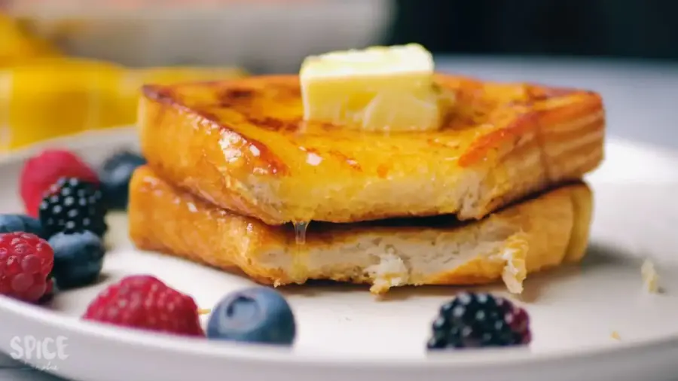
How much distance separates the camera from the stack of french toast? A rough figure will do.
around 27 cm
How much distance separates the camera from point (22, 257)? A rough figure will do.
around 26 cm
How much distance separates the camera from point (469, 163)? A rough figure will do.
around 27 cm
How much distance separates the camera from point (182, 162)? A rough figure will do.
around 29 cm
